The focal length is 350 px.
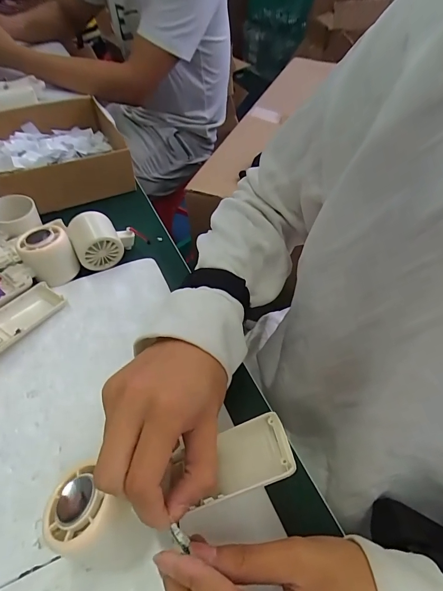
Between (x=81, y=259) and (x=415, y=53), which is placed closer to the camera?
(x=415, y=53)

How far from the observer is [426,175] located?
0.194m

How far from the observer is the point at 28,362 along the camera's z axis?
351 millimetres

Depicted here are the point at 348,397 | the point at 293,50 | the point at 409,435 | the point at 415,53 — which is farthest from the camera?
the point at 293,50

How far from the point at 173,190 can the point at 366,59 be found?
865mm

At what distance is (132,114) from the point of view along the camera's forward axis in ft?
3.127

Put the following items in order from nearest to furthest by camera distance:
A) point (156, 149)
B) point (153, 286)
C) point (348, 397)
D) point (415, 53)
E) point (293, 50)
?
1. point (415, 53)
2. point (348, 397)
3. point (153, 286)
4. point (156, 149)
5. point (293, 50)

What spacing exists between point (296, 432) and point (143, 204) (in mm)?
390

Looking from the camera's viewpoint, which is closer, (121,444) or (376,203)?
(121,444)

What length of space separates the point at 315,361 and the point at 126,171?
14.96 inches

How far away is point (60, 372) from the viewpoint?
346mm

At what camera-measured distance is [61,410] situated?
0.323 m

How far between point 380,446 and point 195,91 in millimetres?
889

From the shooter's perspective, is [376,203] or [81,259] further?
[81,259]

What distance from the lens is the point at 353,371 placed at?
288mm

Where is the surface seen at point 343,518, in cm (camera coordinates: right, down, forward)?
(10.1, 18.5, 28.7)

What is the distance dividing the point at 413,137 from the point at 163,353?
200 millimetres

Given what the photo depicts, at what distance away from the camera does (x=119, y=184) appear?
0.521 metres

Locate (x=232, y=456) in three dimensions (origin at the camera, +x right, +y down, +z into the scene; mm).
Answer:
(8, 114, 244)

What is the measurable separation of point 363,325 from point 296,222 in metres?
0.136

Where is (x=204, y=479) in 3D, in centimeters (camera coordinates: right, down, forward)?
(-1.0, 11.0, 20.8)

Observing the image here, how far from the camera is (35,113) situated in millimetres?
566

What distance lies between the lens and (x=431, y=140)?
0.190m
